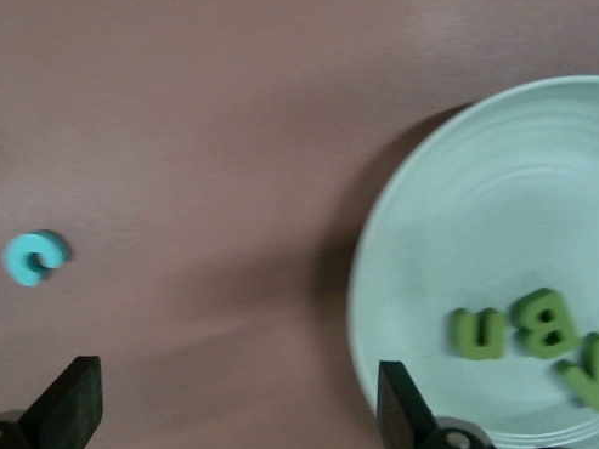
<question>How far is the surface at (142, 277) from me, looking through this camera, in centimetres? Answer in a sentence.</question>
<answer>The surface at (142, 277) lies at roughly 22.3cm from the camera.</answer>
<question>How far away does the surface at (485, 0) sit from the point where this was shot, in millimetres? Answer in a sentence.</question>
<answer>The surface at (485, 0) lies at roughly 220mm from the camera.</answer>
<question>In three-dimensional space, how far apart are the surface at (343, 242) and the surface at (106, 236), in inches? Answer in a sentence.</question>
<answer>The real-world distance between the surface at (343, 242) and the surface at (106, 236) is approximately 4.5in.</answer>
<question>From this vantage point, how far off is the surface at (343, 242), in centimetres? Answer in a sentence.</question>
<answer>From the viewpoint of this photo, the surface at (343, 242) is 23.0cm away.</answer>
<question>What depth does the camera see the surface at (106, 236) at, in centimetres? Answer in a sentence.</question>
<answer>The range from the camera to the surface at (106, 236) is 21.9cm.</answer>
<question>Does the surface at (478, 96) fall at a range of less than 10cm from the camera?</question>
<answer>No</answer>
